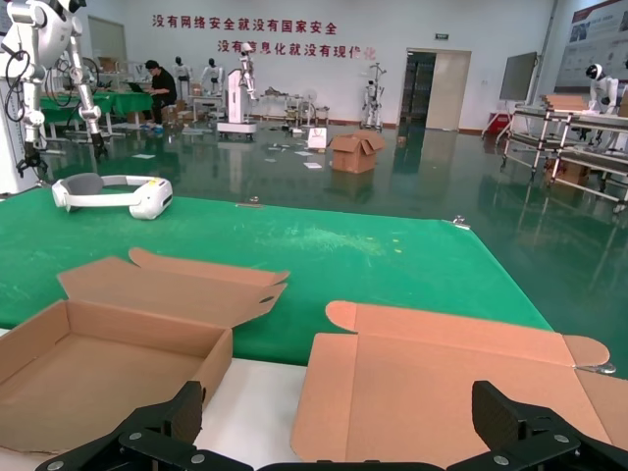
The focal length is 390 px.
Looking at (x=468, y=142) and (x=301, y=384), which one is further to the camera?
(x=468, y=142)

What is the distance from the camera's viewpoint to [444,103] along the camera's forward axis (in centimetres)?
642.3

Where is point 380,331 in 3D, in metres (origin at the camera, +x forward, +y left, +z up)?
(0.435, -0.073, -0.106)

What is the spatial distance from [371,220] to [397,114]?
607.6cm

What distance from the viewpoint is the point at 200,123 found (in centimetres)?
719.6

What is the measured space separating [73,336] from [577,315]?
8.116 ft

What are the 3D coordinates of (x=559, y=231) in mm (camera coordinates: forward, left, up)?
(3306, -2118, 53)

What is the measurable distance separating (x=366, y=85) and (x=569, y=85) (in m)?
2.991

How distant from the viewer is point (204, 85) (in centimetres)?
684.2

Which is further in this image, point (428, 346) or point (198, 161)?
point (198, 161)

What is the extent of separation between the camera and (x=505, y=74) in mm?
6117

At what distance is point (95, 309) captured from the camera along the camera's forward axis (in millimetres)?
510

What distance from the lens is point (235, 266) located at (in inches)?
28.30

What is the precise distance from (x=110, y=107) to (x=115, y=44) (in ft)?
4.697

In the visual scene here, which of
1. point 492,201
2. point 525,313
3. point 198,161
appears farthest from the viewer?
point 198,161

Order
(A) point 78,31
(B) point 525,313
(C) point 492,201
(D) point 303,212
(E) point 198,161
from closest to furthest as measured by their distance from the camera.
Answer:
(B) point 525,313 < (D) point 303,212 < (A) point 78,31 < (C) point 492,201 < (E) point 198,161

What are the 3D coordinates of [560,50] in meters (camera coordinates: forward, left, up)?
(5.671, -3.659, 2.788)

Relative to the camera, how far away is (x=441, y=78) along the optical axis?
6.325m

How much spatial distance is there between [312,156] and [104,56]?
174.15 inches

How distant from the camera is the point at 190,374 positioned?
1.550 feet

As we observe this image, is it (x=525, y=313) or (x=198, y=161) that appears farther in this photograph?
(x=198, y=161)

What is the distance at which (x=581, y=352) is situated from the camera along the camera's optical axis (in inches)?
16.37

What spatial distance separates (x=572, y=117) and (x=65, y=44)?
4141mm
